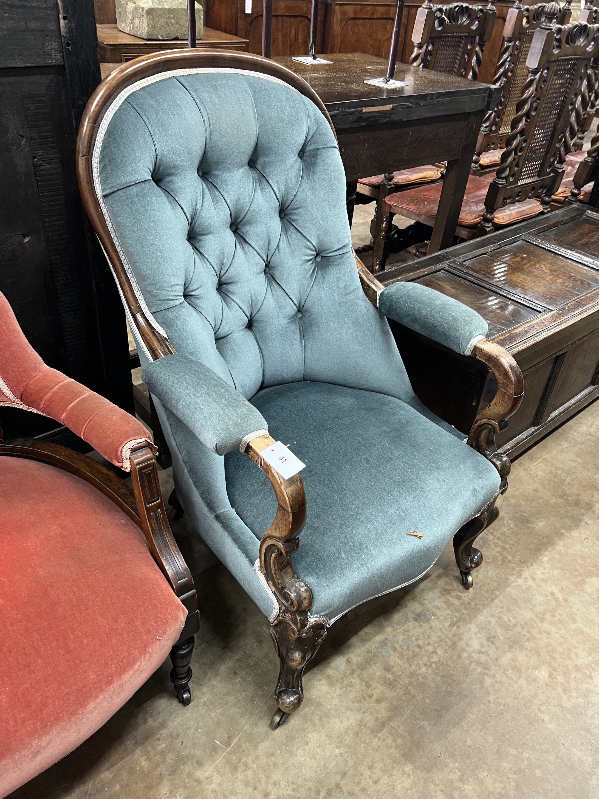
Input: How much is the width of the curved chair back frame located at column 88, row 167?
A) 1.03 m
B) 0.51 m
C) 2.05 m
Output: B
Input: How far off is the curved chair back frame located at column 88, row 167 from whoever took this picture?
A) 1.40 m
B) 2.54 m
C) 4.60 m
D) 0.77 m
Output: A
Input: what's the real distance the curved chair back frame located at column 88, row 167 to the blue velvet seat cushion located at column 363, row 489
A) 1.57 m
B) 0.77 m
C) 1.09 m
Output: B
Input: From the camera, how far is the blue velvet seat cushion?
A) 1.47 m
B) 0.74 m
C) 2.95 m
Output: A
